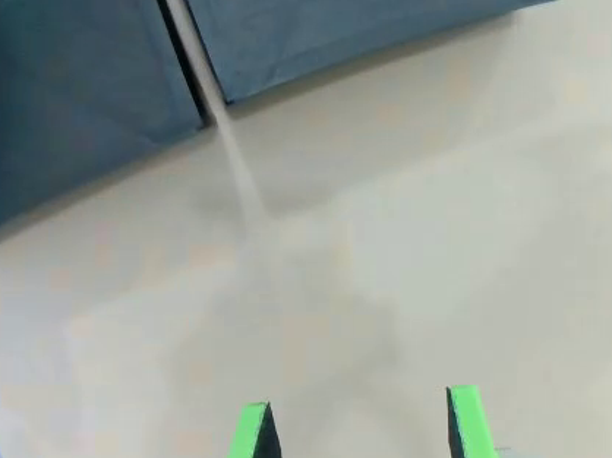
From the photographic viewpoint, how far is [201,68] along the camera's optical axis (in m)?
0.342

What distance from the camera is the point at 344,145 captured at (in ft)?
1.139

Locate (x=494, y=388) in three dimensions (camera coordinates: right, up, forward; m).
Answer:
(0.131, -0.111, 0.344)

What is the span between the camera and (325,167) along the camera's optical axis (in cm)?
34.7

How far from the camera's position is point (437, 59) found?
349 mm

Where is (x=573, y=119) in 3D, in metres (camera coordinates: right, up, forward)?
(0.193, 0.084, 0.350)

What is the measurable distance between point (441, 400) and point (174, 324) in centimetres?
18.9

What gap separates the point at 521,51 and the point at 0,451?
493mm

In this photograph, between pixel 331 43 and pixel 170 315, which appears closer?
pixel 331 43

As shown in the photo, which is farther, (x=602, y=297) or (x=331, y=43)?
(x=602, y=297)

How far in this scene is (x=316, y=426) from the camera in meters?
0.343

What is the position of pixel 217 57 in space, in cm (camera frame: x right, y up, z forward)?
(-4.9, 9.4, 27.9)

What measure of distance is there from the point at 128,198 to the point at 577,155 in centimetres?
31.7

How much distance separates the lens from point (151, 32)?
0.269 meters

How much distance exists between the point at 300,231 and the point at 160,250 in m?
0.094

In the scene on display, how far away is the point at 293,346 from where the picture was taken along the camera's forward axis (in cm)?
34.4

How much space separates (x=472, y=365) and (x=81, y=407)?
0.278 meters

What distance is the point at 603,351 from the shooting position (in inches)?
13.62

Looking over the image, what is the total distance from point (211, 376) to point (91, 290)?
10.2 cm

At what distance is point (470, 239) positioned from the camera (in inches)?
13.65
